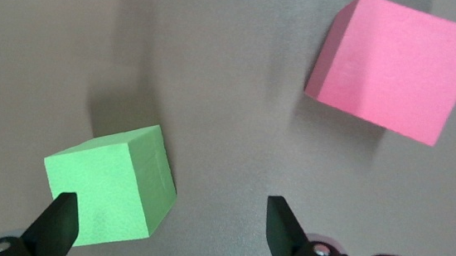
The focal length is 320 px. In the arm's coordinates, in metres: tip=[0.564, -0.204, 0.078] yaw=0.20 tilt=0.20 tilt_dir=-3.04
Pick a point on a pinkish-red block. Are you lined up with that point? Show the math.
Pinkish-red block: pixel (385, 70)
Going straight down, the gripper lands at: (201, 164)
Offset right in the picture: about 0.106 m
Offset up in the picture: about 0.070 m
Picture right, in the arm's axes = (cos(yaw), sin(yaw)) = (cos(0.20), sin(0.20)) = (0.980, 0.199)
Picture up, in the arm's axes = (-sin(yaw), cos(yaw)) = (-0.199, 0.980)
Move = offset right * picture right + offset up * picture up = 0.106 * (0.980, 0.199) + 0.070 * (-0.199, 0.980) = (0.090, 0.090) m
New position = tip + move = (0.564, -0.204) + (0.090, 0.090) = (0.654, -0.114) m
Length of the move = sqrt(0.090^2 + 0.090^2) = 0.127 m
Lined up (within 0.02 m)? 0.127 >= 0.02, so no
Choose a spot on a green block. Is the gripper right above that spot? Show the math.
Green block: pixel (118, 173)
Going straight down, the gripper lands at: (201, 164)
Offset right in the picture: about -0.041 m
Offset up in the picture: about 0.009 m (as if seen from straight overhead; perspective puts the point's pixel below the landing spot)
Picture right, in the arm's axes = (cos(yaw), sin(yaw)) = (cos(0.20), sin(0.20)) = (0.980, 0.199)
Picture up, in the arm's axes = (-sin(yaw), cos(yaw)) = (-0.199, 0.980)
Move = offset right * picture right + offset up * picture up = -0.041 * (0.980, 0.199) + 0.009 * (-0.199, 0.980) = (-0.042, 0.001) m
New position = tip + move = (0.564, -0.204) + (-0.042, 0.001) = (0.522, -0.203) m
Length of the move = sqrt((-0.042)^2 + 0.001^2) = 0.042 m
Lined up (within 0.02 m)? 0.042 >= 0.02, so no
